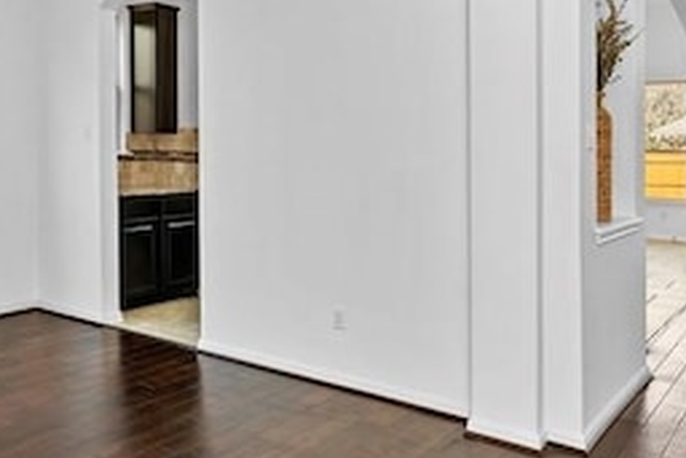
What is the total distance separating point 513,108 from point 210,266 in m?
2.29

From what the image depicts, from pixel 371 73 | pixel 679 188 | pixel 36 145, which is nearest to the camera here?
pixel 371 73

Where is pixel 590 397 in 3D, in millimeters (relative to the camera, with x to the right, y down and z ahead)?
(1095, 761, 3853)

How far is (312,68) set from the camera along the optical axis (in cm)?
445

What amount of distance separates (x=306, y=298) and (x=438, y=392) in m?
0.92

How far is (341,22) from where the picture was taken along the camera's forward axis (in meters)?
4.31

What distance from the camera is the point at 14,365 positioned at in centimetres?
442

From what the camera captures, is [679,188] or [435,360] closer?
[435,360]

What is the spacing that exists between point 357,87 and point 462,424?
1.85 m

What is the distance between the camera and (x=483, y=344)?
378 centimetres

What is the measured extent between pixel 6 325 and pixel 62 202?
105 centimetres

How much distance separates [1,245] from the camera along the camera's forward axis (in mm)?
5596

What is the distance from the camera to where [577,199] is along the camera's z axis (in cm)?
356

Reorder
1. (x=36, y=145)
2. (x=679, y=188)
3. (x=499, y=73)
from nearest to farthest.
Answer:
1. (x=499, y=73)
2. (x=36, y=145)
3. (x=679, y=188)

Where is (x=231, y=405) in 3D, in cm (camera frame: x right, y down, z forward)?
(-61, 92, 400)

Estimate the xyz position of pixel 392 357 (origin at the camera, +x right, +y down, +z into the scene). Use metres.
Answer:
(0.23, 0.68, 4.29)

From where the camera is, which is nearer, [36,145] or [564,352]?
[564,352]

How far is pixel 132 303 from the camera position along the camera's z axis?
19.4 ft

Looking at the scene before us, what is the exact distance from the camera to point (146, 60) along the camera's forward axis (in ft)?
22.8

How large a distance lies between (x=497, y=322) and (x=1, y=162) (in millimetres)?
3954

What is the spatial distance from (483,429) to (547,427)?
10.9 inches

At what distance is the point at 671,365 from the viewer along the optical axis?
519 cm

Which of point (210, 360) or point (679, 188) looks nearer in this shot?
point (210, 360)
